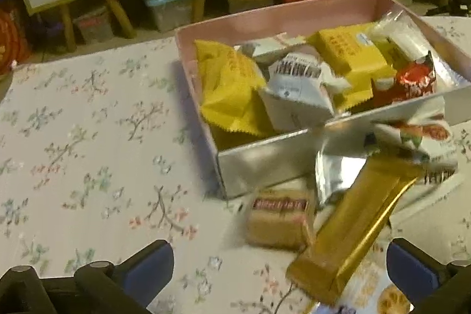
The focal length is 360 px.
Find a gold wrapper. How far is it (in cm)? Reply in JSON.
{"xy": [322, 271], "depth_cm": 20.9}
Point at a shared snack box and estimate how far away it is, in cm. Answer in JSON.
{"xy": [246, 164], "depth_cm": 24.5}
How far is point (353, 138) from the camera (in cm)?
26.3
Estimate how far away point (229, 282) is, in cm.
22.5
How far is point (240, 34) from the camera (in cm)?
38.9
